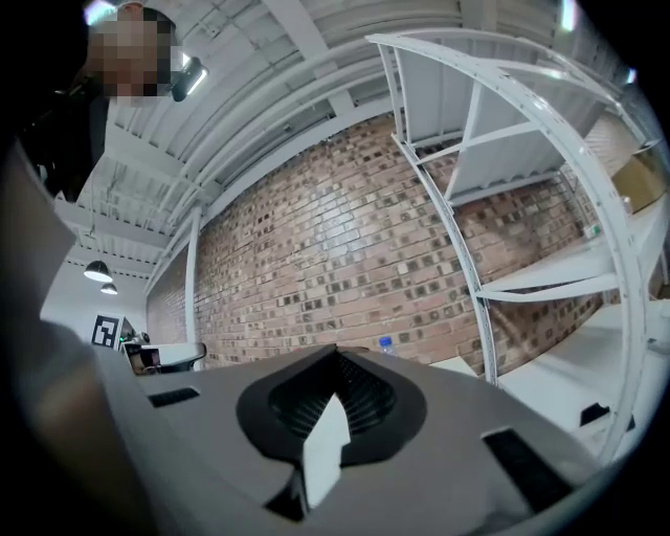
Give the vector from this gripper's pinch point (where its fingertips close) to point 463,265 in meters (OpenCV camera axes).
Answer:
(0.545, -0.045, 0.450)

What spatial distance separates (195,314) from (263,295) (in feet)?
4.145

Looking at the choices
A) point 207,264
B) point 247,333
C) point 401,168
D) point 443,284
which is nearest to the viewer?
point 443,284

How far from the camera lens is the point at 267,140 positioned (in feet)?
4.860

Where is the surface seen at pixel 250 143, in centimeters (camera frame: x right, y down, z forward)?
(-75.6, -107.6, 111.9)

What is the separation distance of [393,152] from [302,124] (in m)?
1.252

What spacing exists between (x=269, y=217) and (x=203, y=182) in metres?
1.118

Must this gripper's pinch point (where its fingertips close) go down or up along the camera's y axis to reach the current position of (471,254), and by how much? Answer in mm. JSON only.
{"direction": "up", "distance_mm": 93}

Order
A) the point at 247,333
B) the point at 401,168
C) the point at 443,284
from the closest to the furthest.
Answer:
the point at 443,284 → the point at 401,168 → the point at 247,333

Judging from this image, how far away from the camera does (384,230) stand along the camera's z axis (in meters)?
0.775

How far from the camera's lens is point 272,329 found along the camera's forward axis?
0.939m

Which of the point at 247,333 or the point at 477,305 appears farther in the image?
the point at 247,333

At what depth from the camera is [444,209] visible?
0.613 m

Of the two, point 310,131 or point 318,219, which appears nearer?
point 318,219

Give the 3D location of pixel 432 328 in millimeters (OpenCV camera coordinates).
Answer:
(433, 286, 606)

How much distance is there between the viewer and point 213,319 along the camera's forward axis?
1250 millimetres

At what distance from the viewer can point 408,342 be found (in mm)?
633

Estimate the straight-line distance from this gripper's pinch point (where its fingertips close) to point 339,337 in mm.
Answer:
733

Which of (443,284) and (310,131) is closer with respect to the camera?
(443,284)

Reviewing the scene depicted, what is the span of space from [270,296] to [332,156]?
1.076 m

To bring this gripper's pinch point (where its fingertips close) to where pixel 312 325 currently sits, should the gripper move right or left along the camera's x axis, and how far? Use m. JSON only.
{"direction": "left", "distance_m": 0.117}

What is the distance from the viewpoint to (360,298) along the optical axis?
0.760 m

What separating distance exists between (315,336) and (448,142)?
139.7 cm

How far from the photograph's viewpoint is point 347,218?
2.865 ft

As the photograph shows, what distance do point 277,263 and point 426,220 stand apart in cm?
91.3

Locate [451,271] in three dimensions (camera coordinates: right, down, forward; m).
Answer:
(0.524, 0.036, 0.616)

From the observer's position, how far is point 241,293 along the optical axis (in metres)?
1.122
